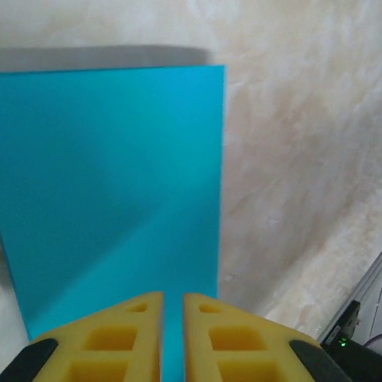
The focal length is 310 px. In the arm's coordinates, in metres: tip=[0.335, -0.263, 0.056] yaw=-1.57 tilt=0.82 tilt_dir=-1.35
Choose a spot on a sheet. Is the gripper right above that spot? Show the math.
Sheet: pixel (96, 183)
Where the gripper would land: (113, 271)
Error right in the image ≈ -0.005 m
Error up in the image ≈ 0.034 m
Image right, in the arm's axes = (cos(yaw), sin(yaw)) = (cos(-1.57), sin(-1.57)) = (0.001, -1.000)
Image up, in the arm's axes = (-sin(yaw), cos(yaw)) = (1.000, 0.001)
Move = error right × image right + error up × image up = -0.005 × (0.001, -1.000) + 0.034 × (1.000, 0.001) = (0.034, 0.005) m
Target = tip + move = (0.335, -0.263) + (0.034, 0.005) = (0.369, -0.258) m
Length of the move = √(0.034² + 0.005²) = 0.034 m
Lined up (within 0.02 m)? 0.034 ≥ 0.02, so no
